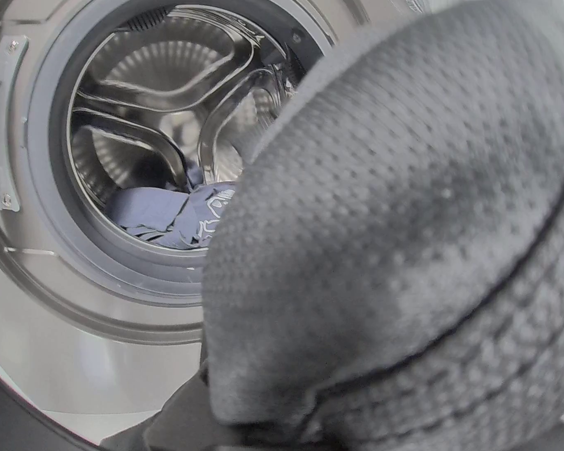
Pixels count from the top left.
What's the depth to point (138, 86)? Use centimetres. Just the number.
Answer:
29.6
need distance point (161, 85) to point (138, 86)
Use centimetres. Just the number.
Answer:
4.5
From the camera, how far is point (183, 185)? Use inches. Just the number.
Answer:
16.7
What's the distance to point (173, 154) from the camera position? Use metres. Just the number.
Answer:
0.380
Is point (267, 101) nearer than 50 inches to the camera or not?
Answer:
yes
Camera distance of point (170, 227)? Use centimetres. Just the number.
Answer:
28.9
